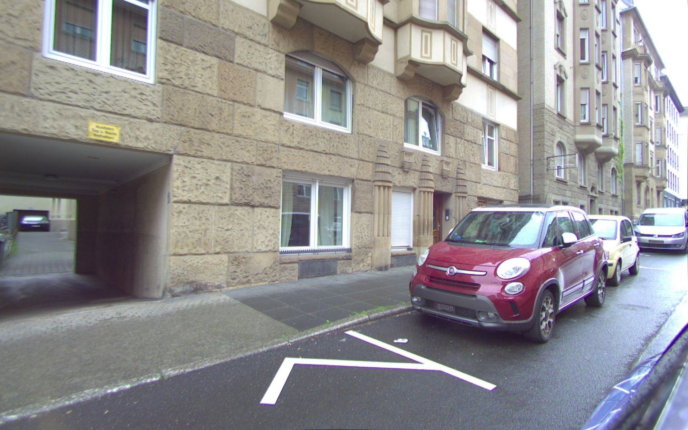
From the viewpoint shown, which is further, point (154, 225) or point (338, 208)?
point (338, 208)

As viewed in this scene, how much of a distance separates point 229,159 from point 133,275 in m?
3.61

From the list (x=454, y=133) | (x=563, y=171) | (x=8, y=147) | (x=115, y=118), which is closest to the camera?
(x=115, y=118)

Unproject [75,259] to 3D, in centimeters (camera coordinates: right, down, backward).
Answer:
(-926, 166, -1249)

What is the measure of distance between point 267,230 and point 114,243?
558 centimetres

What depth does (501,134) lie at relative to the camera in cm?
1366

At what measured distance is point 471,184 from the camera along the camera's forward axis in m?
12.1

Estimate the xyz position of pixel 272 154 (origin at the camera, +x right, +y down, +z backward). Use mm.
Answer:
(-1318, -1079, -7036)

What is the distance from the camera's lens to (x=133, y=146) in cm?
547

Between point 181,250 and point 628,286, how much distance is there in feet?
29.4

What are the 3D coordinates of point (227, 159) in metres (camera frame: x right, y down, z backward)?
(-2.04, -0.89, -6.46)

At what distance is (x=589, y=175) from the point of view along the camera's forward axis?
20.8 metres

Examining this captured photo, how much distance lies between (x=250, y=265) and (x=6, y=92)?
4180mm

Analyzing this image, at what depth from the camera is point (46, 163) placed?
725cm

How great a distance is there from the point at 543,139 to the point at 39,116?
18.2 meters

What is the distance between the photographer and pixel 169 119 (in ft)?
19.1

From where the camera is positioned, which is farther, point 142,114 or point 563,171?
point 563,171

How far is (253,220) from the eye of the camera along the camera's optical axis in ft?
22.3

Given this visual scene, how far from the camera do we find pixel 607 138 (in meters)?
21.8

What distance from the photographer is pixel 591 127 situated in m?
19.3

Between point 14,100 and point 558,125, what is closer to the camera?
point 14,100

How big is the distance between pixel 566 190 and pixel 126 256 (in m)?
19.4

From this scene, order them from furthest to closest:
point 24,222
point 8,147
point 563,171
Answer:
point 24,222 → point 563,171 → point 8,147
